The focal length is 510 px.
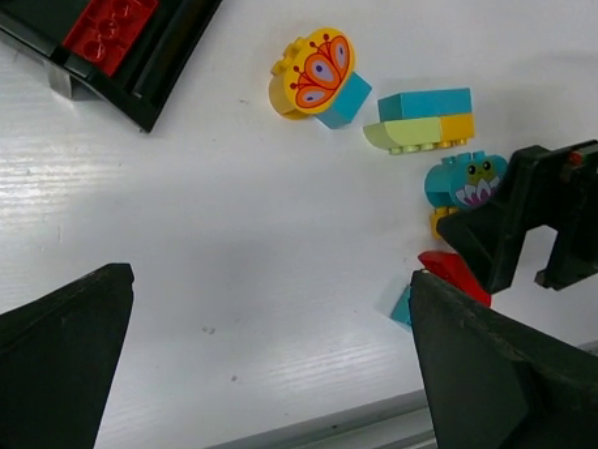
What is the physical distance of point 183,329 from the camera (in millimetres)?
348

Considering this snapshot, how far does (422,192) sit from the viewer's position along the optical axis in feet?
1.370

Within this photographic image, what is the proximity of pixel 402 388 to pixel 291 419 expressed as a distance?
0.321ft

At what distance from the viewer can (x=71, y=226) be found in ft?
1.044

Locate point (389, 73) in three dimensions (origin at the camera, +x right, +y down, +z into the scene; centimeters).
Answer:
(7.1, -11.8, 40.2)

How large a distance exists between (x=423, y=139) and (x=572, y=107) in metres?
0.196

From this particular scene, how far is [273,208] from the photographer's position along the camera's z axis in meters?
0.369

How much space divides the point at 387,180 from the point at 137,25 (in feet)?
0.696

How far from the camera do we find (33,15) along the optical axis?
0.302 meters

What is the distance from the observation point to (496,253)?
1.076 ft

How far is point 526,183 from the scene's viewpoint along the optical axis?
0.294m

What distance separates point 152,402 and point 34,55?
0.744ft

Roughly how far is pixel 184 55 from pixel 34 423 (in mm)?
261

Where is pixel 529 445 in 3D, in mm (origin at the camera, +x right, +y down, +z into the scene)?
(34, 32, 75)

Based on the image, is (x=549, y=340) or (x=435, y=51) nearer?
(x=549, y=340)

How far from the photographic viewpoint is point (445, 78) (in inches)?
16.61

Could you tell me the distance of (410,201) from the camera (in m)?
0.413

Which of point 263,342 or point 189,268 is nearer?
point 189,268

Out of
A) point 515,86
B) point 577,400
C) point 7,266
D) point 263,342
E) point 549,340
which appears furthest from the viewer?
point 515,86

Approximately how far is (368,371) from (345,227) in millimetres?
116

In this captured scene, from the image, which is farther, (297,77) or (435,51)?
(435,51)

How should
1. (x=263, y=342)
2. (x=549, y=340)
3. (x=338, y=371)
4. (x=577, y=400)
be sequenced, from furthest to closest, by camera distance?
(x=338, y=371) → (x=263, y=342) → (x=549, y=340) → (x=577, y=400)

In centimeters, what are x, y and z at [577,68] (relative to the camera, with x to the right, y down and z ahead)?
(26.0, -14.6, 47.8)
